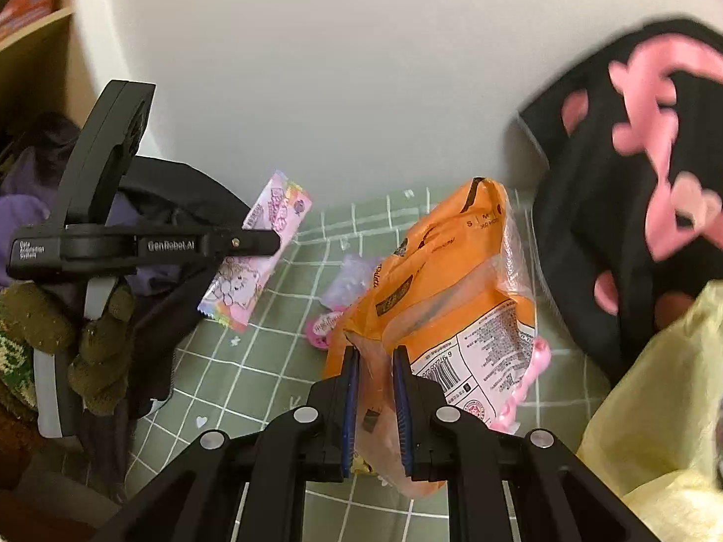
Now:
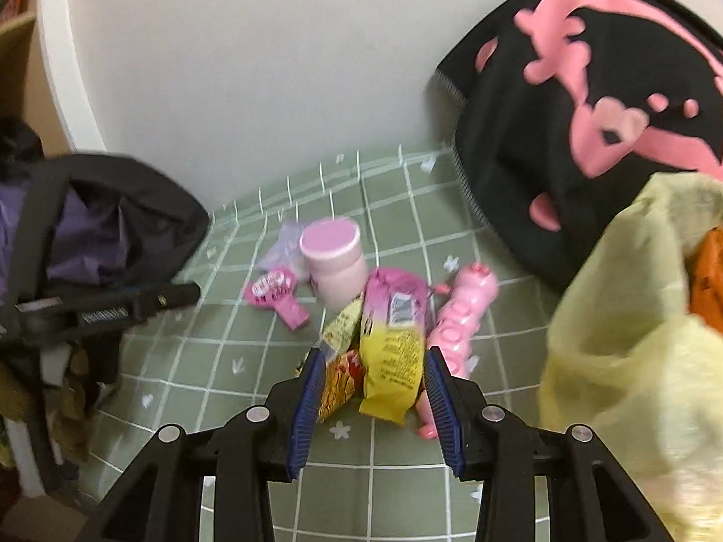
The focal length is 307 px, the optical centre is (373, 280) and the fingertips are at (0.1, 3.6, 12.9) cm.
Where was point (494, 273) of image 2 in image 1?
[547, 344]
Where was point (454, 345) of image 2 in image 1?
[501, 416]
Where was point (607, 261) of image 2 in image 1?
[651, 374]
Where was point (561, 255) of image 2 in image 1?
[613, 340]
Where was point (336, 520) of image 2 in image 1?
out of view
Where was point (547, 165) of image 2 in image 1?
[619, 247]
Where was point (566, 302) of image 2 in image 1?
[607, 406]
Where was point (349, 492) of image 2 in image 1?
[387, 530]
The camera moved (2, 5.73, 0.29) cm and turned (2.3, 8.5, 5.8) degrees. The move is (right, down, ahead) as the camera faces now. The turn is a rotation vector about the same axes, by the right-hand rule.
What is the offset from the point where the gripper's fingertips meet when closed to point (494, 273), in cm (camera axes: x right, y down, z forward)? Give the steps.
In image 1: (547, 344)
Lens distortion: too large to triangulate
Depth ≈ 25.4 cm
Right of the camera ≈ 10.5 cm
Down from the camera ≈ -0.6 cm
Offset = (right, down, depth) - fingertips = (10.5, -0.6, 25.4) - (0.1, 3.6, 12.9) = (10.4, -4.2, 12.5) cm
Is that point where the fingertips would close? no
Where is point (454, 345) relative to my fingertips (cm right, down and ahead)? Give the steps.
In image 1: (501, 416)
Lens distortion: too large to triangulate
Depth ≈ 20.5 cm
Right of the camera ≈ 5.6 cm
Down from the camera ≈ 4.6 cm
Offset = (right, down, depth) - fingertips = (5.6, 4.6, 20.5) - (0.1, 3.6, 12.9) = (5.5, 1.0, 7.6) cm
Is that point where the fingertips would close? no
